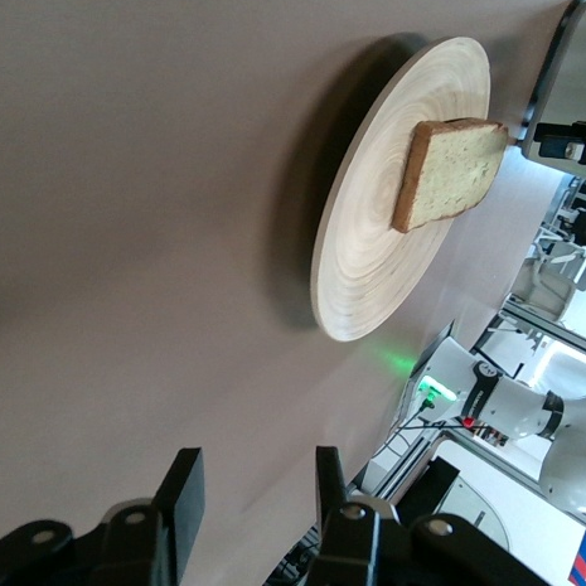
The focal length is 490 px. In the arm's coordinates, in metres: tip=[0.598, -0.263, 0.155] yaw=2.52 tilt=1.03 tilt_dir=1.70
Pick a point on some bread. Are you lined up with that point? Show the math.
Bread: pixel (454, 156)
Where the gripper would land, going straight down: (28, 272)
Gap right in the picture ≈ 0.374 m
Gap up in the picture ≈ -0.078 m (measured parallel to the ground, though from here the point appears above the landing spot)
Picture right, in the arm's axes = (cos(yaw), sin(yaw)) = (cos(2.52), sin(2.52)) = (-0.813, 0.582)
Picture up, in the arm's axes = (-sin(yaw), cos(yaw)) = (-0.582, -0.813)
Move = gap right × picture right + gap up × picture up = 0.374 × (-0.813, 0.582) + (-0.078) × (-0.582, -0.813) = (-0.259, 0.281) m
New position = tip + move = (0.598, -0.263) + (-0.259, 0.281) = (0.339, 0.018) m
Length of the move = √((-0.259)² + 0.281²) = 0.382 m
Lined up (within 0.02 m)? 0.382 ≥ 0.02, so no
